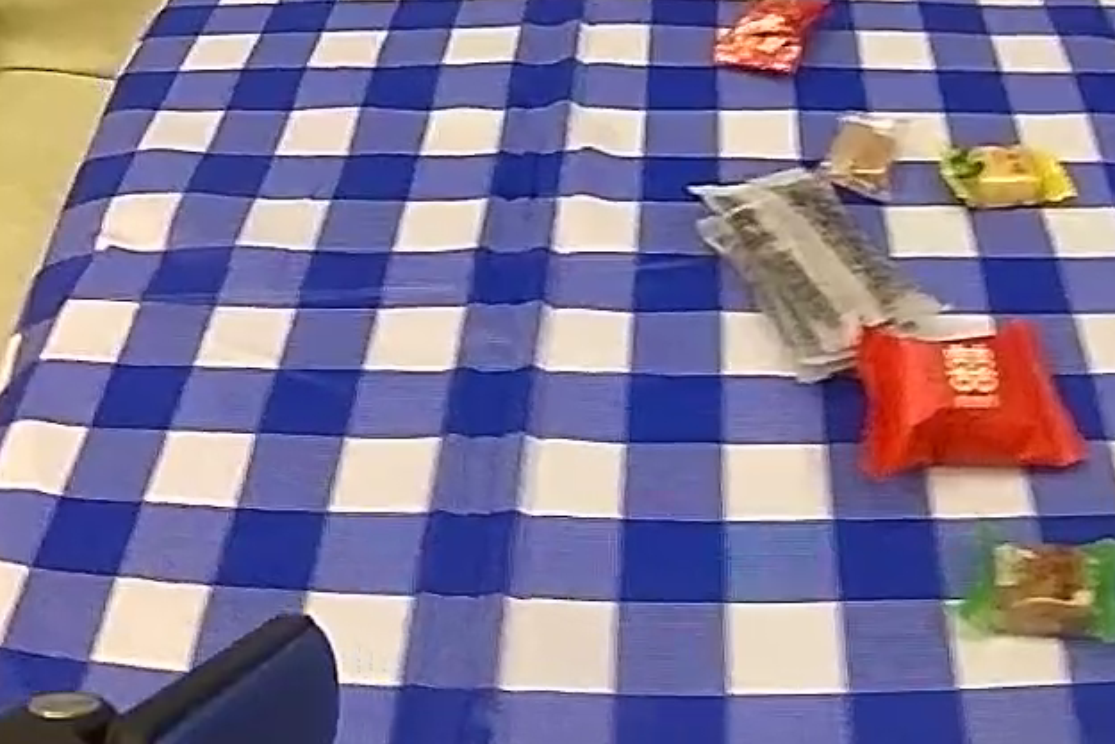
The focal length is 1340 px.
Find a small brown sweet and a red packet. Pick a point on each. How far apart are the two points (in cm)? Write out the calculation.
Small brown sweet: pixel (866, 152), depth ≈ 46.0 cm
Red packet: pixel (969, 396), depth ≈ 35.3 cm
Offset across the image ≈ 8.0 cm
Depth offset = 46.0 - 35.3 = 10.7 cm
Straight-line distance = √(offset across the image² + depth offset²) = √(8.0² + 10.7²) = 13.4 cm
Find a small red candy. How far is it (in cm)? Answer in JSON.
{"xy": [768, 31], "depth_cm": 50.1}
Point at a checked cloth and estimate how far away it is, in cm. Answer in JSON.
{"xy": [470, 286], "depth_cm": 41.5}
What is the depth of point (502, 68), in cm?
50.3
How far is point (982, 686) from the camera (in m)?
0.31
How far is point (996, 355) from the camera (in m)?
0.37
